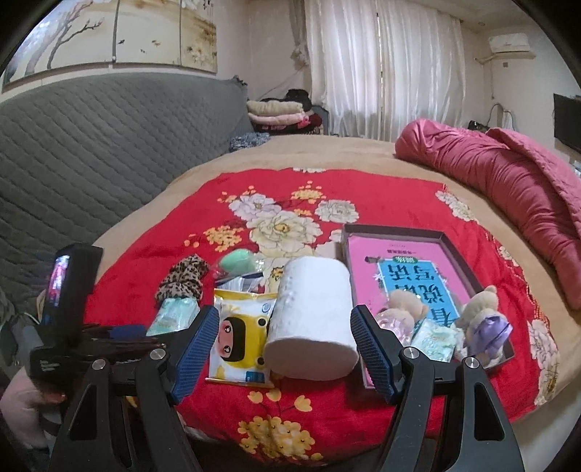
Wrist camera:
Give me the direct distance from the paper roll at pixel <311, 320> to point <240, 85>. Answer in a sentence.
It's about 2.076 m.
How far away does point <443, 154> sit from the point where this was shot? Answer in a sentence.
I'd estimate 0.817 m.
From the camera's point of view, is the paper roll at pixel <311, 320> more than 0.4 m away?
no
